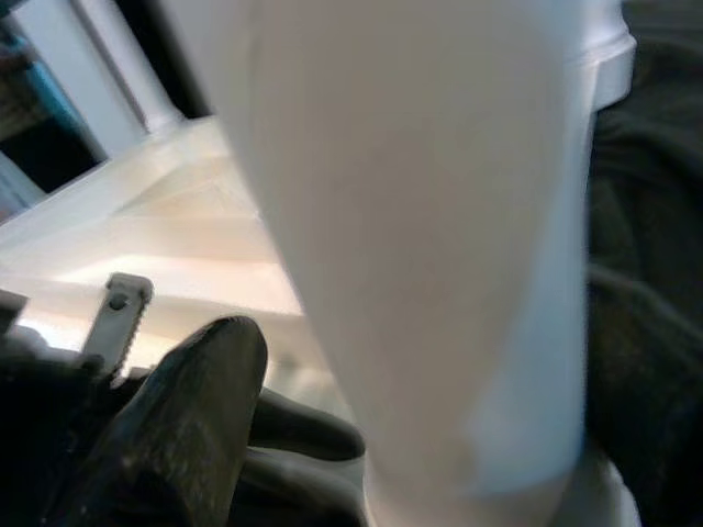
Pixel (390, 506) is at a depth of 0.076 m.
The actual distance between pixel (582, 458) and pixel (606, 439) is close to 0.006 m.
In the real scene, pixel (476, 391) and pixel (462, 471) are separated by 0.016 m, point to point.
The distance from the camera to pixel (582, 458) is 0.067 m.
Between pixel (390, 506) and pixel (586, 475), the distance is 0.032 m.
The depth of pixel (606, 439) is 0.064 m.
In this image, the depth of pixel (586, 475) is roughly 0.070 m.
